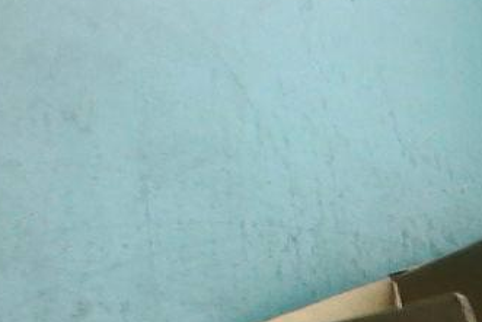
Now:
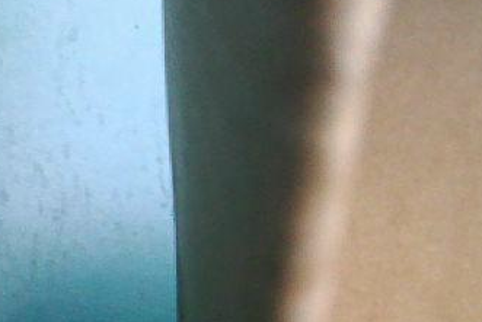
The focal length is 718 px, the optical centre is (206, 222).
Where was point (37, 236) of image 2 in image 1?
[317, 178]
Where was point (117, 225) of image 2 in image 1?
[373, 169]
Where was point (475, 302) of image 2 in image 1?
out of view
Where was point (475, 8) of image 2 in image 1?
out of view
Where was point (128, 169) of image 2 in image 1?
[371, 121]
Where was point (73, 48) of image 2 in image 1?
[311, 16]
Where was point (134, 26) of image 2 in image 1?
[351, 0]
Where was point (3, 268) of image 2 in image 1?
[299, 206]
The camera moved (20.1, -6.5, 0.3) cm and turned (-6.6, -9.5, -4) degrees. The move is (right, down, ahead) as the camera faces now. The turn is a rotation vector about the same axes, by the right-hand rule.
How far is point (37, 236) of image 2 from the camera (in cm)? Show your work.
Match in image 1: (317, 178)
Lens distortion: small
Without the rotation = (317, 178) rotated by (6.6, 9.5, 4) degrees = (452, 103)
Parallax in x = 452 - 37 = 415 px
Pixels from centre = 452 - 206 = 246 px
Depth = (focal length * move right - pixels from centre * move ahead) / parallax = (718 * 20.1 - 246 * 0.3) / 415 = (14431.8 - 73.8) / 415 = 14358 / 415 = 34.6 cm
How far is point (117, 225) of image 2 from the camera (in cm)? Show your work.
Match in image 1: (373, 169)
Lens distortion: small
Without the rotation = (373, 169) rotated by (6.6, 9.5, 4) degrees = (515, 96)
Parallax in x = 515 - 117 = 398 px
Pixels from centre = 515 - 206 = 309 px
Depth = (focal length * move right - pixels from centre * move ahead) / parallax = (718 * 20.1 - 309 * 0.3) / 398 = (14431.8 - 92.7) / 398 = 14339.1 / 398 = 36.0 cm
